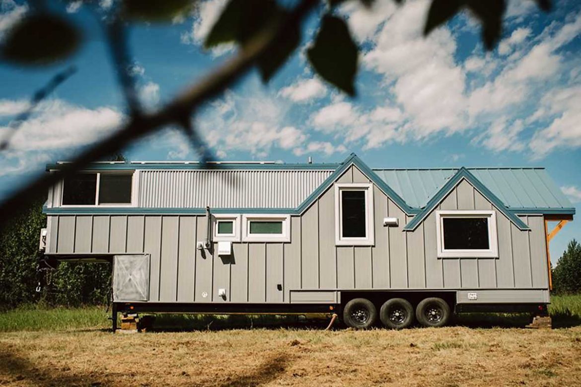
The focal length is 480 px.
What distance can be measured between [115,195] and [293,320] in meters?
6.13

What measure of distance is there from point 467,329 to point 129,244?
7.33 meters

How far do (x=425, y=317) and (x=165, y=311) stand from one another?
5602 mm

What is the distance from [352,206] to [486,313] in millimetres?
6520

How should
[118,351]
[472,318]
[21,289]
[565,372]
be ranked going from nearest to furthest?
[565,372] < [118,351] < [472,318] < [21,289]

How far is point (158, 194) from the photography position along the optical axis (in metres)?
11.0

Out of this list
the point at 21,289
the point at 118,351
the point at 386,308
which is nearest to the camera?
the point at 118,351

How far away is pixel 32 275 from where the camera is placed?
24.4 metres

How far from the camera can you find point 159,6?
0.46 m

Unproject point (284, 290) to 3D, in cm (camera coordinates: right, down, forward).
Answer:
(-12, 206, 1033)

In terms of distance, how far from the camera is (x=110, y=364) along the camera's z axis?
673cm

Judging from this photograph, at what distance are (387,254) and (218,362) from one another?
4.99 meters

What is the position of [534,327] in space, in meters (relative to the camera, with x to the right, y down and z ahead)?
(5.19, 2.85, 10.27)

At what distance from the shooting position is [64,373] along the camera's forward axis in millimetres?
6289

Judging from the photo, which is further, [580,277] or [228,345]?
[580,277]

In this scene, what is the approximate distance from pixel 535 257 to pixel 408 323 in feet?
10.5

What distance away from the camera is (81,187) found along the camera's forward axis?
69 centimetres

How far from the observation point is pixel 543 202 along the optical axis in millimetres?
11164

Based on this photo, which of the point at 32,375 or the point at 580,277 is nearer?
the point at 32,375

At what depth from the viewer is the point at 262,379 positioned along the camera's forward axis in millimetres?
5754

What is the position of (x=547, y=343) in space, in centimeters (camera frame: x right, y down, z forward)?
(432, 252, 810)

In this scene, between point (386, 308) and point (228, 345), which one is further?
point (386, 308)

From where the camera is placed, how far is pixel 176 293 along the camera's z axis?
10359mm
